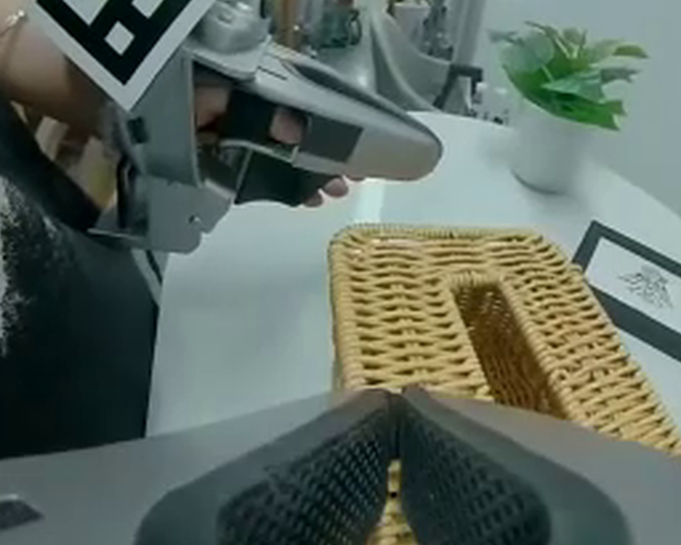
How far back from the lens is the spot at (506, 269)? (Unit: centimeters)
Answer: Around 20.0 cm
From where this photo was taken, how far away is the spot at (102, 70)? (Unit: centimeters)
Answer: Around 12.6 cm
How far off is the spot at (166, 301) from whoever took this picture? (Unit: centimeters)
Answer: Around 30.2 cm
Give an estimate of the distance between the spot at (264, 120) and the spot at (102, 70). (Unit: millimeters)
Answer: Around 67 mm
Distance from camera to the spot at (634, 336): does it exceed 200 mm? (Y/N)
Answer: Y
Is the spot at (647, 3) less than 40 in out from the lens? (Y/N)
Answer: Y
